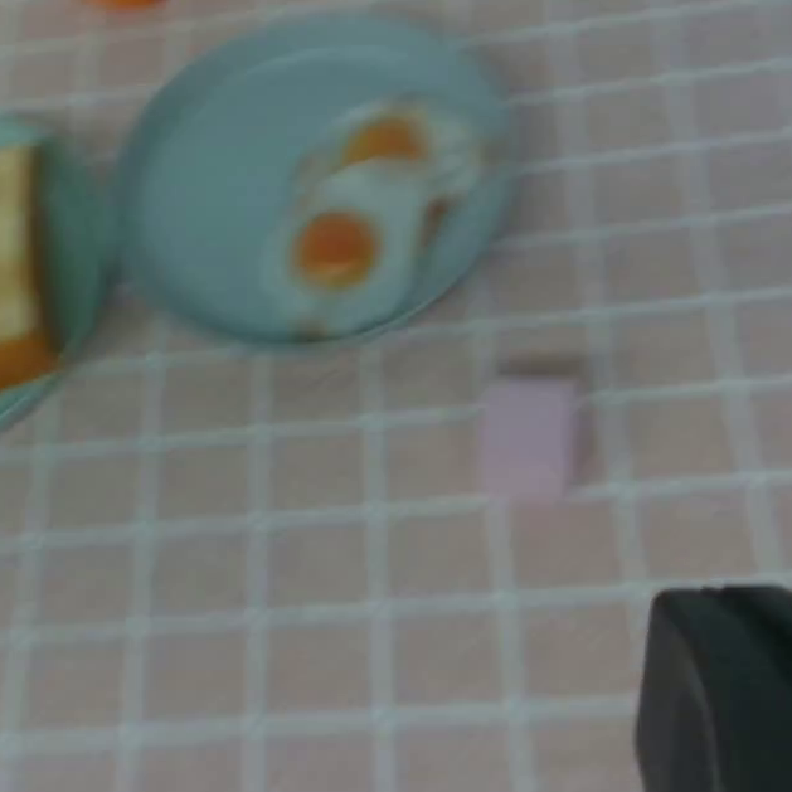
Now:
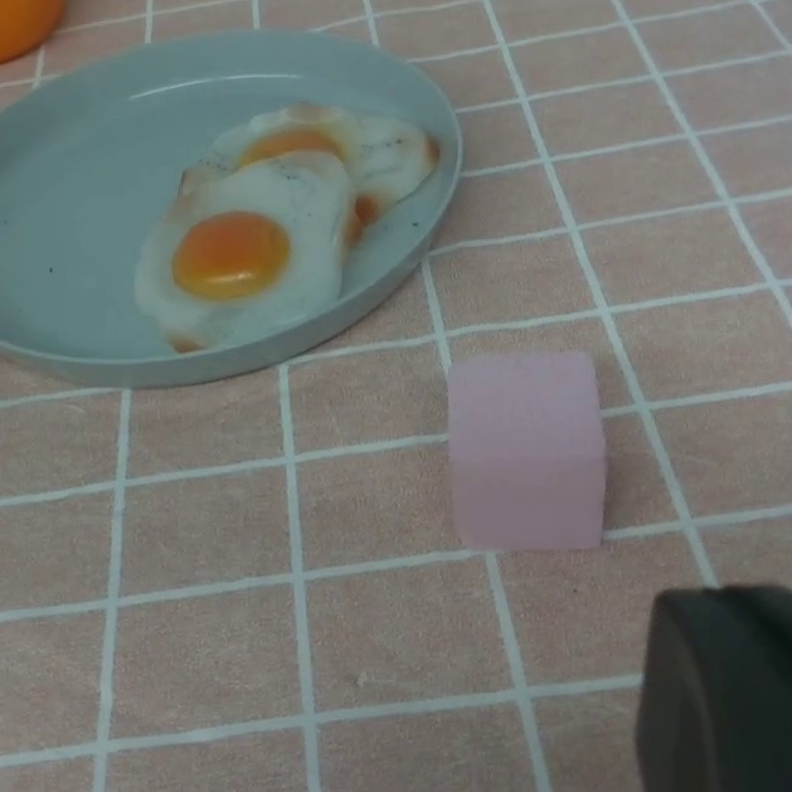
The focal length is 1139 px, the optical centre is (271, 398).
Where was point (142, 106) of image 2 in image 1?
[261, 73]
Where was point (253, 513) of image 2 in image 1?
[349, 457]
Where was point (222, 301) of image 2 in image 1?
[328, 288]
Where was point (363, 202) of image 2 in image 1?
[435, 203]
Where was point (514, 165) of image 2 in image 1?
[548, 165]
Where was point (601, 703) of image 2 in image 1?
[554, 604]
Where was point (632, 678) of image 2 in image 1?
[581, 596]
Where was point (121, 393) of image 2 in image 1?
[261, 354]
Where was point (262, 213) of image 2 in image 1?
[361, 212]
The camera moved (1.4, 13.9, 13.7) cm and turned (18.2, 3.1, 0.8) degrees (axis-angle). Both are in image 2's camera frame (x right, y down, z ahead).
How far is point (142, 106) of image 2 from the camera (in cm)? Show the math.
In image 1: (261, 73)
Lens distortion: small
Without the rotation = (261, 73) rotated by (-18.2, -3.1, -0.8) degrees = (198, 444)
Disparity in y = 444 - 106 = 338 px
Pixels from centre = 444 - 398 = 46 px
Depth = (focal length * move down - pixels from centre * move ahead) / disparity = (1139 * 13.9 - 46 * 13.7) / 338 = (15832.1 - 630.2) / 338 = 15201.9 / 338 = 45.0 cm
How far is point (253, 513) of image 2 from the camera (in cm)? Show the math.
In image 1: (349, 457)
Lens distortion: small
Without the rotation = (349, 457) rotated by (-18.2, -3.1, -0.8) degrees = (294, 838)
Disparity in y = 838 - 513 = 325 px
Pixels from centre = 838 - 398 = 440 px
Depth = (focal length * move down - pixels from centre * move ahead) / disparity = (1139 * 13.9 - 440 * 13.7) / 325 = (15832.1 - 6028) / 325 = 9804.1 / 325 = 30.2 cm
